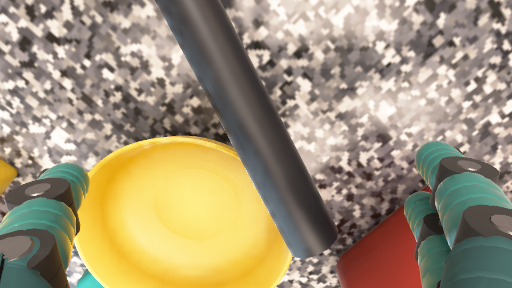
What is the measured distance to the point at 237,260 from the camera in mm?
204

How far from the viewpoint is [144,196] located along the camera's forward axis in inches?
7.57

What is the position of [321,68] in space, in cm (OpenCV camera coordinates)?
(3.6, -4.2, 17.1)

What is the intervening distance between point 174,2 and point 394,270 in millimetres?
173

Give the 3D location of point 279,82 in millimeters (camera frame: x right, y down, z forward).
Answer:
(13, -35, 174)

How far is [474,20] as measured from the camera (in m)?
0.161

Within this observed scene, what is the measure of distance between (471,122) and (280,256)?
138mm

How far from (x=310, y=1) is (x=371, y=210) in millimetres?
136

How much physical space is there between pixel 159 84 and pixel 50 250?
0.117 metres

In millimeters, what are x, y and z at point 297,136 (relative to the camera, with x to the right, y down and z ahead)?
(25, -5, 186)

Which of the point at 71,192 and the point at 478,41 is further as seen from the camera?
the point at 478,41

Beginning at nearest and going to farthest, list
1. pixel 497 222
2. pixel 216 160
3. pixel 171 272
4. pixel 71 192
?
pixel 497 222
pixel 71 192
pixel 216 160
pixel 171 272

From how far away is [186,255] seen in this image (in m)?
0.207

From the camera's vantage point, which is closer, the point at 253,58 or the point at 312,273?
the point at 253,58

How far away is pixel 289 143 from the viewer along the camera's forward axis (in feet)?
0.371

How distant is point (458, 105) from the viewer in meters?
0.178

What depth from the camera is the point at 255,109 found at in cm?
10.6

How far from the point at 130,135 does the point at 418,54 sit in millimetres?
172

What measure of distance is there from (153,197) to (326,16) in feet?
0.483

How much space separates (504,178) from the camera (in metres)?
0.196

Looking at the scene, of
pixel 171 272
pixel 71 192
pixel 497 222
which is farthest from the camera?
pixel 171 272

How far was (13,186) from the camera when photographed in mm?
200

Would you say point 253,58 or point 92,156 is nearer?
point 253,58
